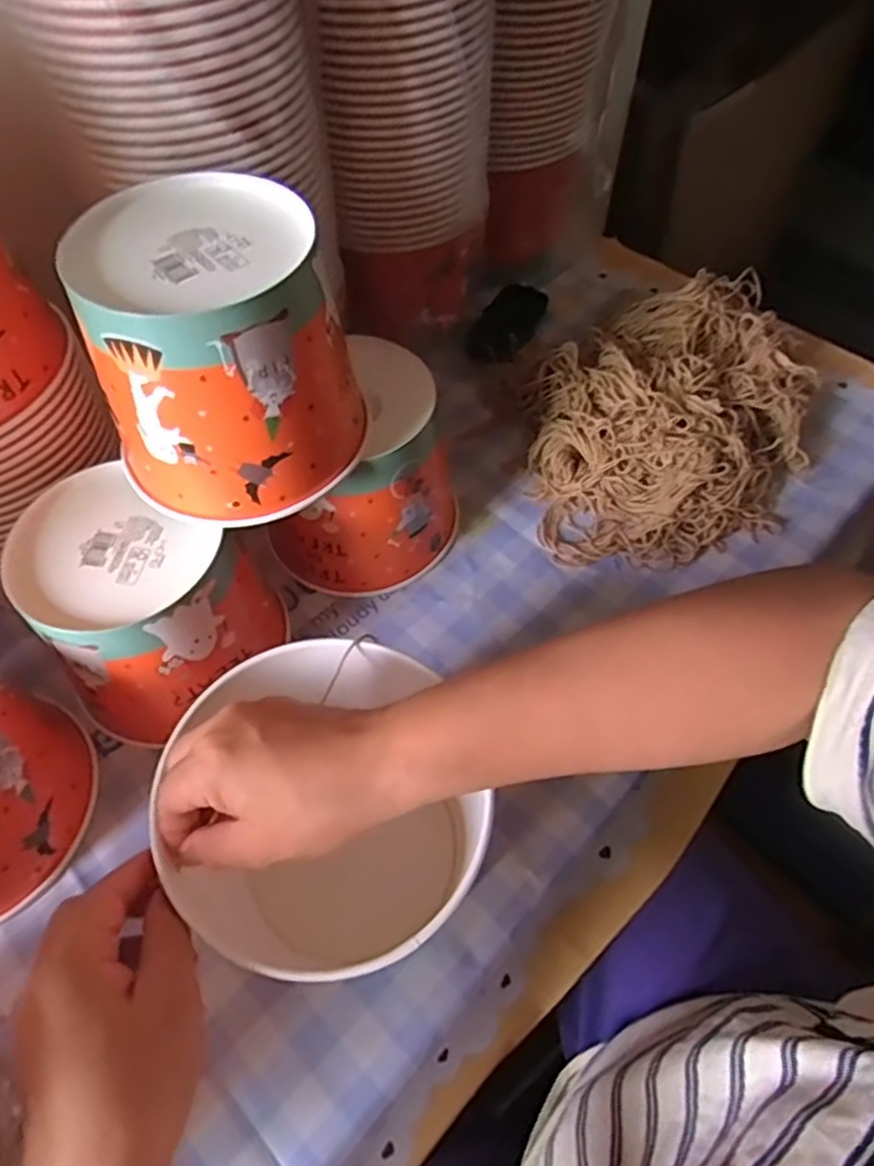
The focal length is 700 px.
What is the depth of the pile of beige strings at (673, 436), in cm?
61.0
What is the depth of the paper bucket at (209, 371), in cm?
40.9
